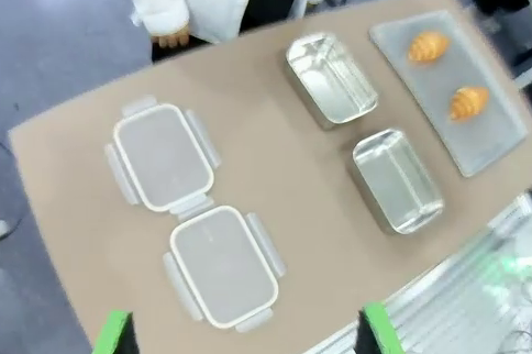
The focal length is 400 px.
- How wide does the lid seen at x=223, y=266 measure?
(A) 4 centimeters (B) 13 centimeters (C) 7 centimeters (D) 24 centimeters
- (B)
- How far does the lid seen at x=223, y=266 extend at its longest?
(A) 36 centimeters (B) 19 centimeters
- (B)
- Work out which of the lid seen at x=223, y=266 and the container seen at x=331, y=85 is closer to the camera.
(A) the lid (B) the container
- (A)
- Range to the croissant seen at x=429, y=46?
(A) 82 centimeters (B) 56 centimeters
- (A)
